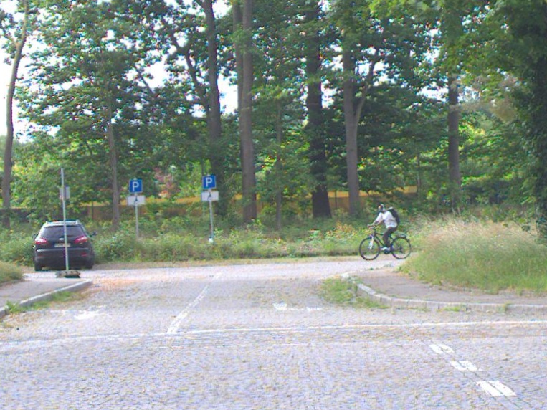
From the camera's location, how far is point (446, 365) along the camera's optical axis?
2265 centimetres

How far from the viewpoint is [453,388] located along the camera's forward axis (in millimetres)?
19646

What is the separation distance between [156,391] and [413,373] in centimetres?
274

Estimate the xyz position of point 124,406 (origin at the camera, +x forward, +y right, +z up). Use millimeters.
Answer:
(18774, -1140, -1529)

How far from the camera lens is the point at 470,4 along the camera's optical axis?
39.0 metres

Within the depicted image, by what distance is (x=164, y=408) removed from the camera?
1846 cm

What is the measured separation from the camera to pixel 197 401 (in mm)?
19015

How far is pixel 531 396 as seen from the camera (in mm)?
18540

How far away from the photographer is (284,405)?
726 inches

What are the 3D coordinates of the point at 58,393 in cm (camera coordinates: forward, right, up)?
(2047, -179, -156)

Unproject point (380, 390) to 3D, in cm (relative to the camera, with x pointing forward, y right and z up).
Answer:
(1949, 85, -146)

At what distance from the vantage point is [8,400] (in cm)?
1967

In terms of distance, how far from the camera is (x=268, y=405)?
18429 millimetres
